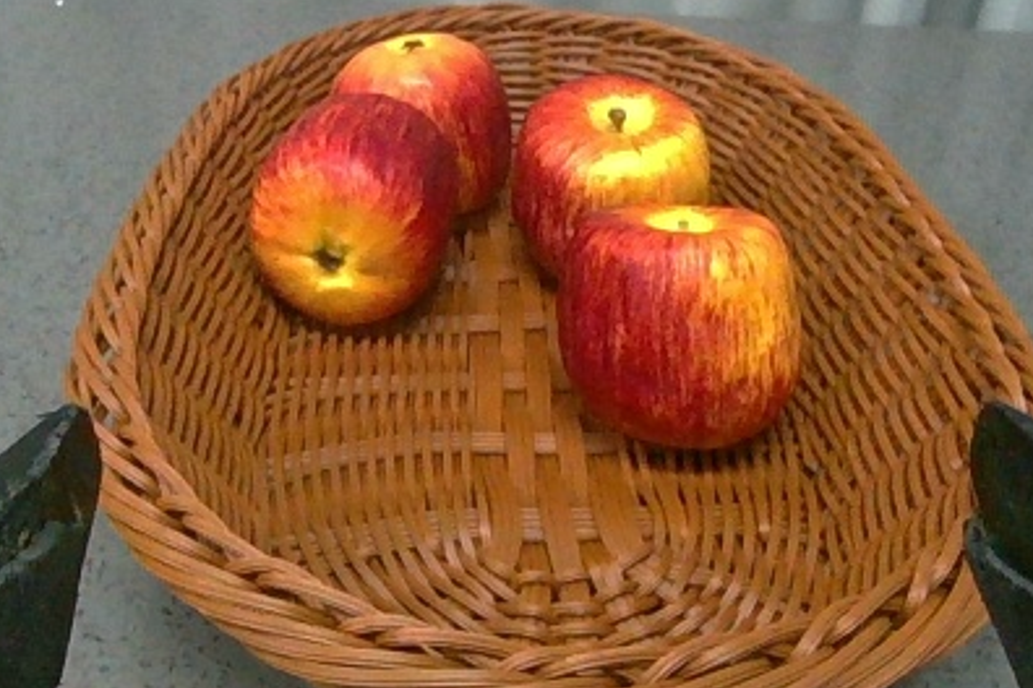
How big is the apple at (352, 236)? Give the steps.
Real size ≈ 7.4 cm
Endpoints: (352, 95), (352, 324)
Size in the image = 324 - 95 = 229 px
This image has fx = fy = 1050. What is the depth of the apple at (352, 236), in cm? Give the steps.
Distance from the camera = focal length · real size / size in the image = 1050 · 7.4 / 229 = 33.9 cm
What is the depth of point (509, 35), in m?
0.453
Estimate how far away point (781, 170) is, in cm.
38.1
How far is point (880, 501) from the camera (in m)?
0.256
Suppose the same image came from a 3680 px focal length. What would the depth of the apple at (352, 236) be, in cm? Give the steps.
Distance from the camera = focal length · real size / size in the image = 3680 · 7.4 / 229 = 118.9 cm
